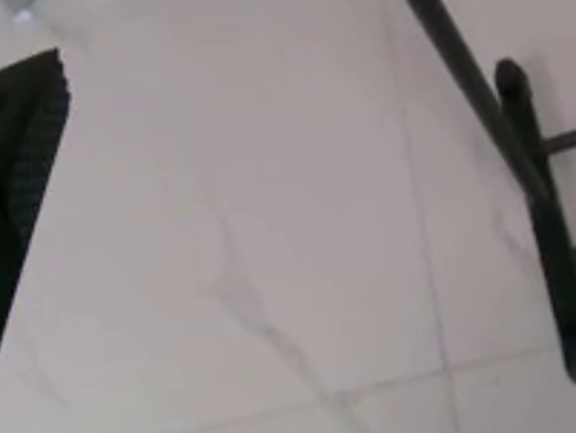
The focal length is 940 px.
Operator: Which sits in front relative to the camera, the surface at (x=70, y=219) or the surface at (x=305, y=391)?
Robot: the surface at (x=305, y=391)
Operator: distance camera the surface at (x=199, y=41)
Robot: 1.48 m
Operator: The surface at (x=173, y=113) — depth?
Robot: 1.44 m
